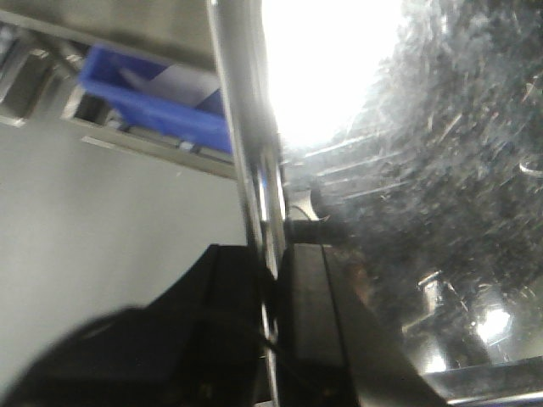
I'm trying to tell which is farther from the camera, the surface at <417, 303> or the surface at <417, 169>.
=> the surface at <417, 303>
distance from the surface at <83, 170> to the silver tray at <458, 170>, in cm?
=> 106.6 centimeters
Along the viewing direction, how far away is the silver tray at <458, 170>, in cm?
=> 13.8 centimeters
